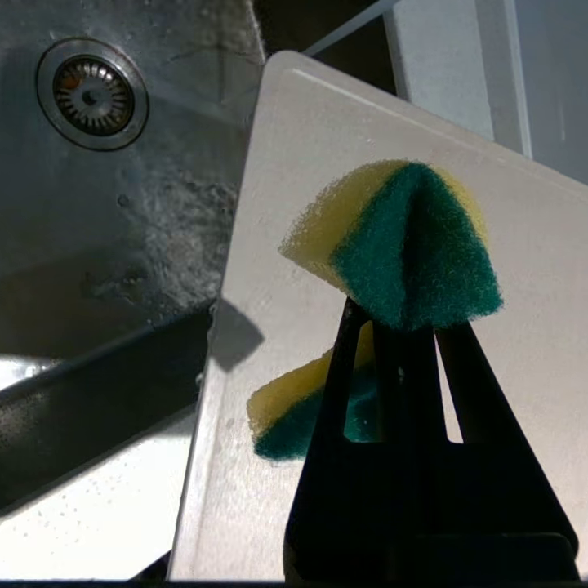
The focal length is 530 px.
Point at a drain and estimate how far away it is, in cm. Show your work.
Location: (91, 84)
Endpoints: (37, 94), (146, 94)
Apparent size = 146 − 37 = 109 px
Real size ≈ 11.0 cm
Distance from the camera = focal length × real size / apparent size = 530 × 11.0 / 109 = 53.5 cm
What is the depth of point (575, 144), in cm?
64.9
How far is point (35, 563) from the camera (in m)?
0.362
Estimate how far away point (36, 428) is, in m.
0.460
